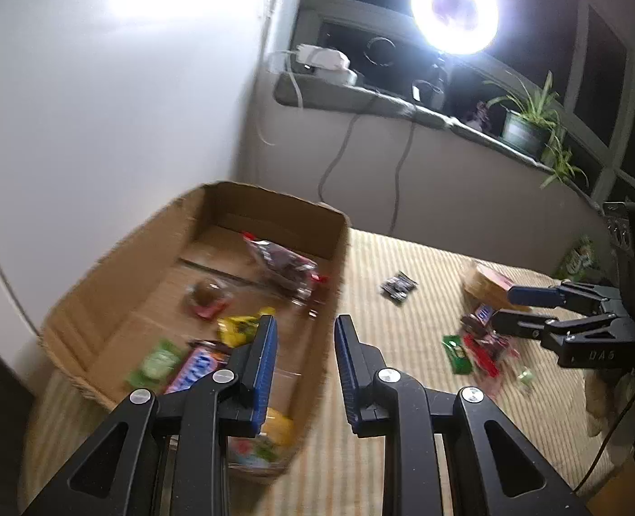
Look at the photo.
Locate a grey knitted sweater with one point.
This photo doesn't show any grey knitted sweater.
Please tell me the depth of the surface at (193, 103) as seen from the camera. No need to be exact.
The camera is 32 cm from the surface at (193, 103).
